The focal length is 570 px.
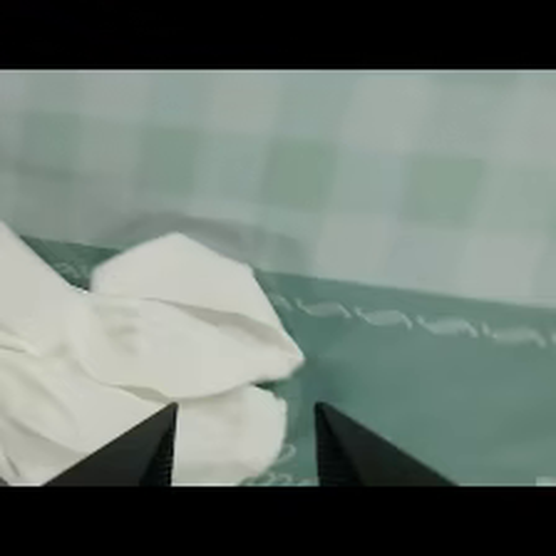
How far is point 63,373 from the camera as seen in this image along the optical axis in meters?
0.33

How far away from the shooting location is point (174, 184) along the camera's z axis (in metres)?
0.35

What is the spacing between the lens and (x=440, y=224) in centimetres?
32.1

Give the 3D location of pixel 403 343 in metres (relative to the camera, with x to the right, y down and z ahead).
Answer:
(0.097, 0.021, 0.341)

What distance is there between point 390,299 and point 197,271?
0.379 feet

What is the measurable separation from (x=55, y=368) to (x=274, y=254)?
0.476 feet

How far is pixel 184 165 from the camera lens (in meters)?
0.34

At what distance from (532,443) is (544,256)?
0.11 meters

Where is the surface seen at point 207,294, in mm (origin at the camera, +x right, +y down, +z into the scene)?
(-20, -8, 326)

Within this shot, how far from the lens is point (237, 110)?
330 millimetres

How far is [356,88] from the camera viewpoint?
316 millimetres

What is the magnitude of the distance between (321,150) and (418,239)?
0.08 meters

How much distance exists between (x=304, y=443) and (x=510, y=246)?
0.17 m

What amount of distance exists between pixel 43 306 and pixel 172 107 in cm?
13.9

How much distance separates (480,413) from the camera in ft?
1.10

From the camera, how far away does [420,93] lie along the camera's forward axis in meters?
0.31

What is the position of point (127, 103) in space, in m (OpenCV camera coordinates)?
(-0.068, -0.124, 0.342)

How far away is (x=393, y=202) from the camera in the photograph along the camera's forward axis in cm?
32.4
